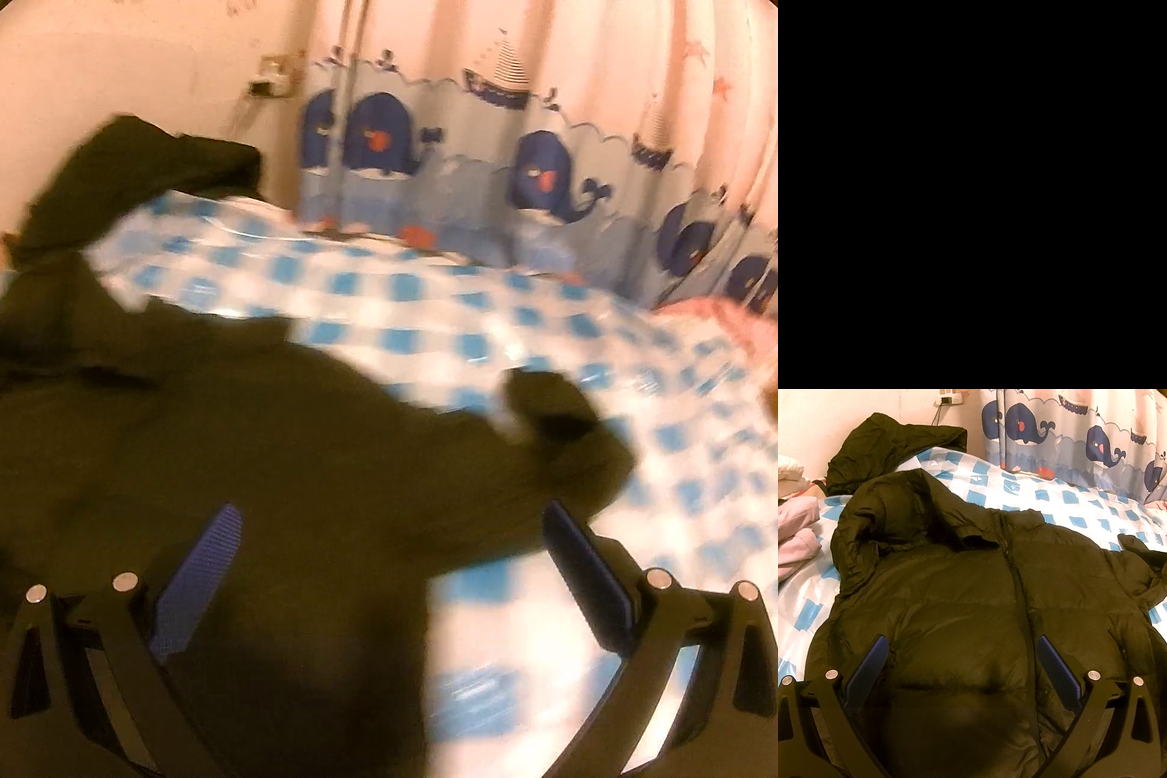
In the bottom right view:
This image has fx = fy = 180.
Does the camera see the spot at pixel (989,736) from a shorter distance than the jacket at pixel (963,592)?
yes
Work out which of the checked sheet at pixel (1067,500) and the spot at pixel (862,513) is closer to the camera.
The spot at pixel (862,513), I think.
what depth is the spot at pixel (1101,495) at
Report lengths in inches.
Looks like 22.2 in.
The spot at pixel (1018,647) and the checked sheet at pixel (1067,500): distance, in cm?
About 56.6 cm apart.
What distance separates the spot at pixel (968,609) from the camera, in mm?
It's about 214 mm away.
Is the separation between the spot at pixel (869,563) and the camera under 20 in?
yes
